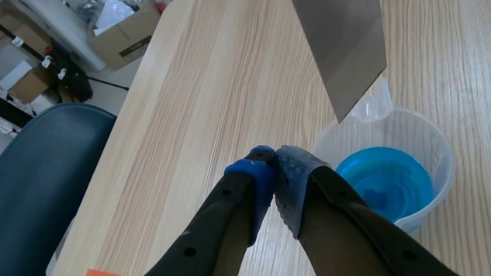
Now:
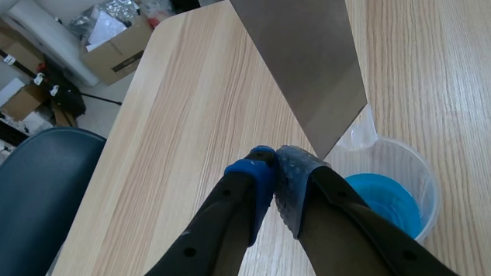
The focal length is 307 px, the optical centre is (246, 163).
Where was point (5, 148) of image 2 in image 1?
[13, 130]
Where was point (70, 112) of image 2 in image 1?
[78, 96]
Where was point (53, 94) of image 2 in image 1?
[60, 77]
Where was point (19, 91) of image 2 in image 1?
[27, 74]
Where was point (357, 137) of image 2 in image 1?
[372, 109]
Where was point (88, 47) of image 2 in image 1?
[95, 31]
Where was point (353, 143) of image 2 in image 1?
[368, 114]
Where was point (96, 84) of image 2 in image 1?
[103, 69]
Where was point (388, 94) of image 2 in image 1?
[402, 72]
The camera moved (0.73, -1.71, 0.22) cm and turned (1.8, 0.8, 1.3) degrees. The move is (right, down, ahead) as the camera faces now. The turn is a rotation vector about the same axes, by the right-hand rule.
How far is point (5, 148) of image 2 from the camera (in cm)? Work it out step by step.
In image 1: (13, 130)
Lens distortion: small
With the camera's turn undone = (13, 130) rotated by (-1.8, -0.8, -1.3) degrees = (6, 145)
Shift in y = 145 − 148 = -3 px, too small to triangulate
Depth ≈ 148.0 cm
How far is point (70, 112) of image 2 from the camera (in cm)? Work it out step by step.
In image 1: (78, 96)
Lens distortion: small
With the camera's turn undone = (78, 96) rotated by (-1.8, -0.8, -1.3) degrees = (72, 109)
Shift in y = 109 − 112 = -3 px, too small to triangulate
Depth ≈ 180.1 cm
